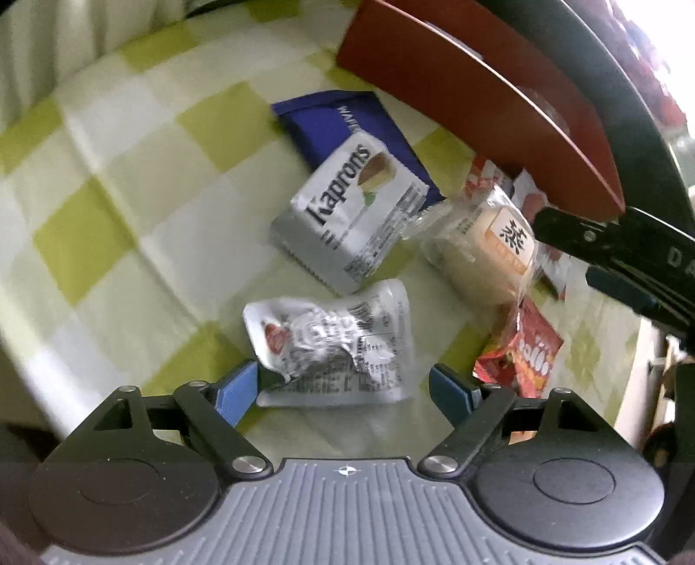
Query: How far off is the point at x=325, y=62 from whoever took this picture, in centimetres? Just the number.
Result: 19.6
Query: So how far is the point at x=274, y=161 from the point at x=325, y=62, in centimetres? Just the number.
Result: 10.4
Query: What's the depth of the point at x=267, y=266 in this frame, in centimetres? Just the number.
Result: 15.7
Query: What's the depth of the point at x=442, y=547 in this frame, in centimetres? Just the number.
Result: 3.8
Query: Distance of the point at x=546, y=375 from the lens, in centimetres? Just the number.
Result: 19.9
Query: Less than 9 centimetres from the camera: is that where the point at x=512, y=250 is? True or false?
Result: False
